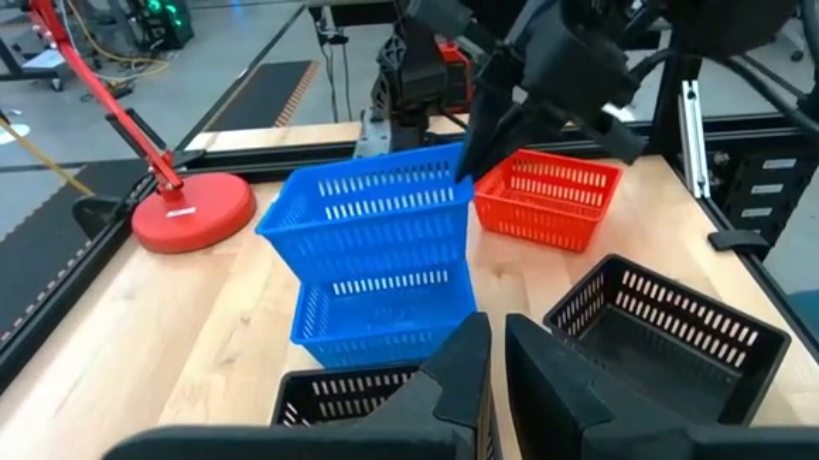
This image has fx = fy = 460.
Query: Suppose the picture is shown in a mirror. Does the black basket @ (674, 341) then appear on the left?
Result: Yes
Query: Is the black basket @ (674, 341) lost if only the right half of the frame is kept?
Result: No
